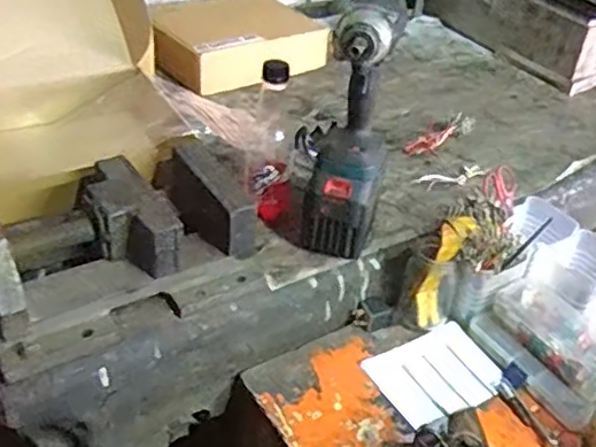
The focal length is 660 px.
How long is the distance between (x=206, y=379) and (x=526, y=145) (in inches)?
25.35

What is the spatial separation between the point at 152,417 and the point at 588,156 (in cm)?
77.8

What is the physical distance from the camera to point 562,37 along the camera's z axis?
1.22 m

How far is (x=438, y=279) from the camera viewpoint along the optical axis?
0.77 m

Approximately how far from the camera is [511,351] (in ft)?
2.49

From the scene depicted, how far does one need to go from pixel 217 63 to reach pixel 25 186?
16.40 inches

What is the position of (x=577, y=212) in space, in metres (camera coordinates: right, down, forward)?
(0.440, -0.017, 0.988)

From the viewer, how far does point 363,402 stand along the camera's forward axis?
0.71 meters

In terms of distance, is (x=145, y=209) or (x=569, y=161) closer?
(x=145, y=209)

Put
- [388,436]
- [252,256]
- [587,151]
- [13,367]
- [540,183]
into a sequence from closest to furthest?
[13,367], [388,436], [252,256], [540,183], [587,151]

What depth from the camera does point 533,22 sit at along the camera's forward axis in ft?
4.20

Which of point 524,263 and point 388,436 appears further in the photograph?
point 524,263

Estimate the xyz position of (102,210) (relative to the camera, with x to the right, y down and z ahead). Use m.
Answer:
(-0.183, -0.014, 0.668)

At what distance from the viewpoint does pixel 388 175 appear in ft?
3.05

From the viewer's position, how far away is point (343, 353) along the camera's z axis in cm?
77.0

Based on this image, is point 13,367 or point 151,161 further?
point 151,161

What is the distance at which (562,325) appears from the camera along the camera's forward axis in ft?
2.50

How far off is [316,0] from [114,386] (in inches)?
38.15

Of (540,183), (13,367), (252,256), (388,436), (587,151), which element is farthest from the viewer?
(587,151)

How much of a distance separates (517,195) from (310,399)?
412mm

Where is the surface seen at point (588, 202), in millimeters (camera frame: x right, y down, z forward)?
(464, -32, 996)

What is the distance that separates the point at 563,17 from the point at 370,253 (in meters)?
0.75

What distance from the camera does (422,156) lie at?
98.0 cm
